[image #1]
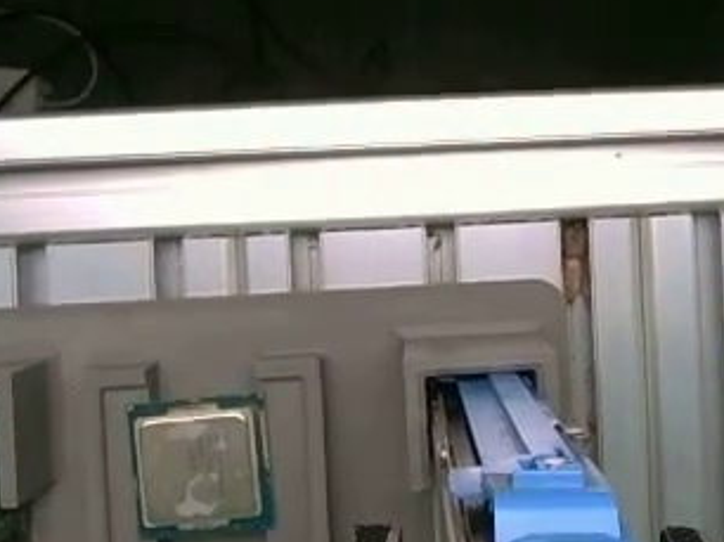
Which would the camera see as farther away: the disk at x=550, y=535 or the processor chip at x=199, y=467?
The processor chip.
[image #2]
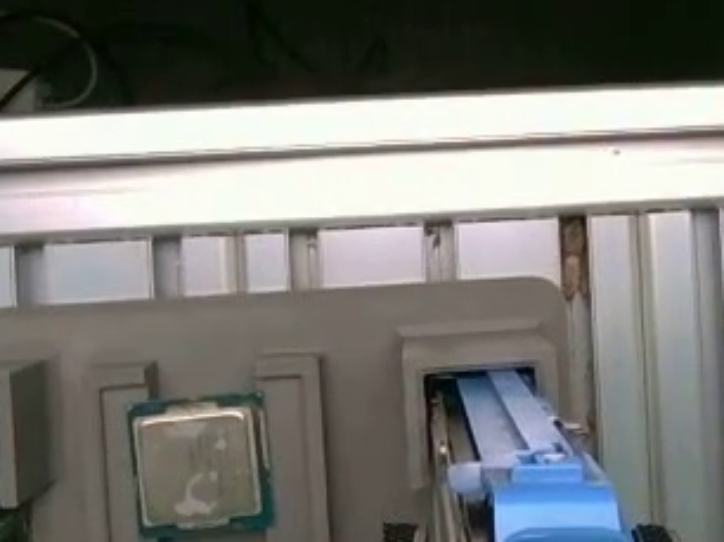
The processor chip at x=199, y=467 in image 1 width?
3.7 centimetres.
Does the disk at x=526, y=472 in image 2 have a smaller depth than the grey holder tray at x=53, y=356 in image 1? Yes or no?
Yes.
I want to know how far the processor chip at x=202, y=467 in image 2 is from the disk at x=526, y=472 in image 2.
14.0 centimetres.
